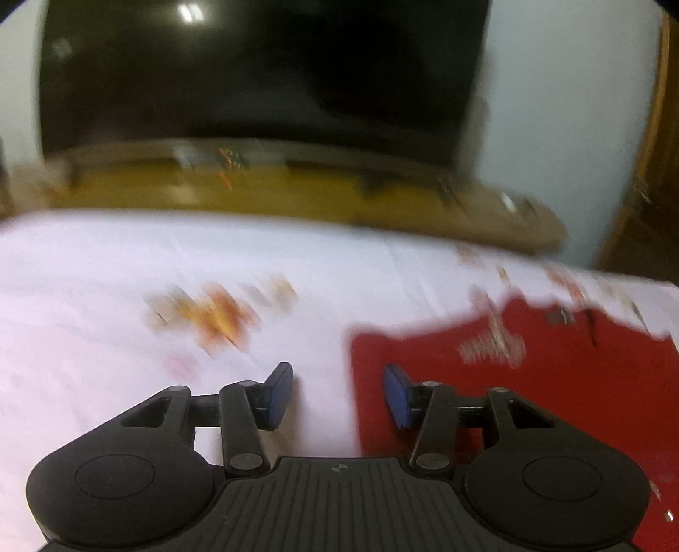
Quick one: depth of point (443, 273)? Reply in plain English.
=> The range from the camera to point (443, 273) is 0.289 meters.
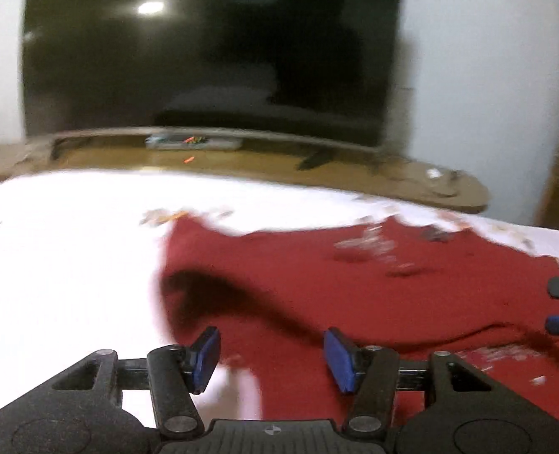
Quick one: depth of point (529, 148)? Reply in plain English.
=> The range from the camera to point (529, 148) is 1.044 meters.
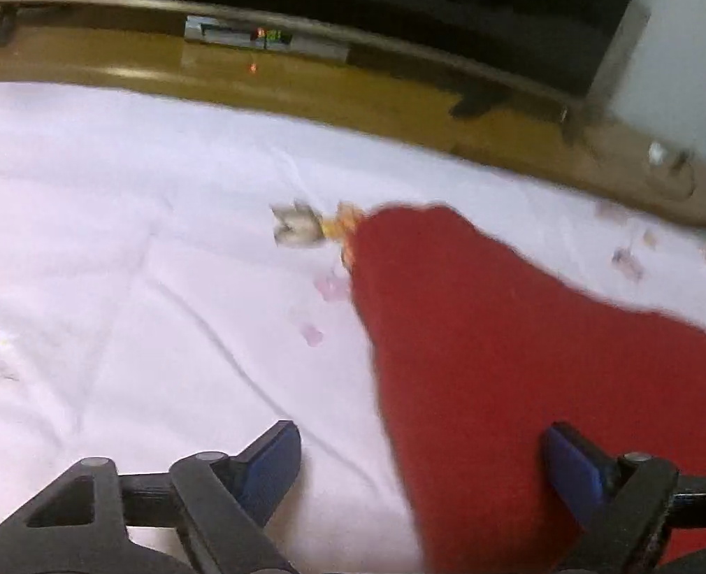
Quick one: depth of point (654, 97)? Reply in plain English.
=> The range from the camera to point (654, 97) is 1.008 meters.
